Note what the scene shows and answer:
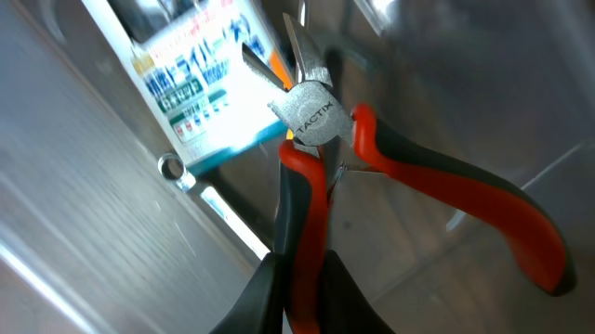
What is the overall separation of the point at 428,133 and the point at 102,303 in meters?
0.246

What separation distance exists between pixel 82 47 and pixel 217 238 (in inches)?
5.50

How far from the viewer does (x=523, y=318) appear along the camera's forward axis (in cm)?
22.6

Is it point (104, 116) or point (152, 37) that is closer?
point (152, 37)

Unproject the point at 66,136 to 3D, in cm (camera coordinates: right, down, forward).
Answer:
(-13.9, -1.8, 18.2)

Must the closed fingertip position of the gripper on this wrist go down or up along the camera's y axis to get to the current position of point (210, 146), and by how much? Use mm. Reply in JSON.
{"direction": "up", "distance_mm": 45}

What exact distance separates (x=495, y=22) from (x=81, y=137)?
0.263 meters

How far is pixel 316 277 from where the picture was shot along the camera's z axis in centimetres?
8.0

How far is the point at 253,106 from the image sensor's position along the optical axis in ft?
0.485

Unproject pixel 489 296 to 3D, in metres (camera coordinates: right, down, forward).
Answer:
(0.144, 0.097, 0.220)

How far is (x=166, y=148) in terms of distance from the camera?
18.7 cm

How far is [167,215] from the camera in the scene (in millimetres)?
195

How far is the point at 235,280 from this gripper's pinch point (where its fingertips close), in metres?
0.126

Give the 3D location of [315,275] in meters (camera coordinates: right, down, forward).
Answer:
(0.006, 0.029, 0.080)

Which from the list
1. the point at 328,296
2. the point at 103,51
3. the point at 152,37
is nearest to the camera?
the point at 328,296

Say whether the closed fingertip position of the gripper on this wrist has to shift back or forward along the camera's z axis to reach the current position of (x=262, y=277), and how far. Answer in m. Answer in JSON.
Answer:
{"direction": "back", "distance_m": 0.022}

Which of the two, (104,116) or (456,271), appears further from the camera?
(456,271)

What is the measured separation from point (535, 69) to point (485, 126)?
0.046 m

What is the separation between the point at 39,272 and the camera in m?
0.197

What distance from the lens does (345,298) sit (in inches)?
2.48

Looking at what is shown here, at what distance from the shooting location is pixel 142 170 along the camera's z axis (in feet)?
0.618

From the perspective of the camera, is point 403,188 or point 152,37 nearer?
point 152,37

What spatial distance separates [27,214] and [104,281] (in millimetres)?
64

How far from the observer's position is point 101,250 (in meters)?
0.197

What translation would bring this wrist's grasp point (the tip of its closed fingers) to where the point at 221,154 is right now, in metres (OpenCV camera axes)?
(-0.039, -0.041, 0.066)

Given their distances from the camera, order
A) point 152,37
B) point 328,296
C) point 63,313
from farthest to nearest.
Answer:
point 63,313
point 152,37
point 328,296

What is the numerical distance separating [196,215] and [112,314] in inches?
3.69
